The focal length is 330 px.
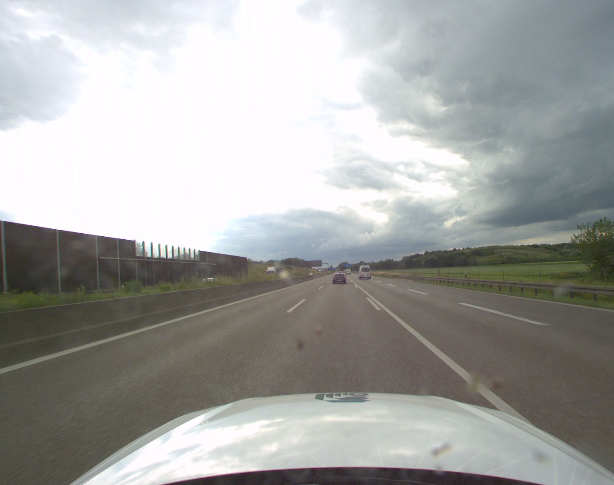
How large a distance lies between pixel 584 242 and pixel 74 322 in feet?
174

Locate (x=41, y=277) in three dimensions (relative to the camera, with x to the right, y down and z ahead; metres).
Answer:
(-23.97, 3.29, 32.18)

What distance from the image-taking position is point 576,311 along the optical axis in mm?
10012

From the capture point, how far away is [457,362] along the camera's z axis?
4.96 meters

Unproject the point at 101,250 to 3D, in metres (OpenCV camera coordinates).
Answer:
(-23.19, 1.13, 39.88)

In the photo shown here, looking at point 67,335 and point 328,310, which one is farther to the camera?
point 328,310

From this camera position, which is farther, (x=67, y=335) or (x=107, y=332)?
(x=107, y=332)

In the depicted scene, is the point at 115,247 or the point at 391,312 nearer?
the point at 391,312

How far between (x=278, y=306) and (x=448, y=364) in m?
11.0

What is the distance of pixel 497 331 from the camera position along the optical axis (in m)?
7.44

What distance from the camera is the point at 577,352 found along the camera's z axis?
206 inches

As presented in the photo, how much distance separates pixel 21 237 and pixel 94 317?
28732 millimetres

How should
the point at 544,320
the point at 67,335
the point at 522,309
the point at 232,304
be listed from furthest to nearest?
the point at 232,304
the point at 522,309
the point at 544,320
the point at 67,335

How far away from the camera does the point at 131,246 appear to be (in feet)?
148

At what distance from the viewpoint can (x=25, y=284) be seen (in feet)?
100

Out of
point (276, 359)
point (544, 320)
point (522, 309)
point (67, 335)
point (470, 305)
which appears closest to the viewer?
point (276, 359)

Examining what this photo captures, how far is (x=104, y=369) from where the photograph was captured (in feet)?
18.7

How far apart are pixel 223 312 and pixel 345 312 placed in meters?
5.20

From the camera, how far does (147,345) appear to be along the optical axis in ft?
24.8

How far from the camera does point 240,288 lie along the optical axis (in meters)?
21.3

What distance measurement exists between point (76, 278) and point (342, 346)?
38.1m

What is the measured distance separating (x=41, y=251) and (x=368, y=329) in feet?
115

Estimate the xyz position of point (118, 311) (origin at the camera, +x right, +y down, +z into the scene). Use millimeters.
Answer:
(-5408, 2029, 9926)
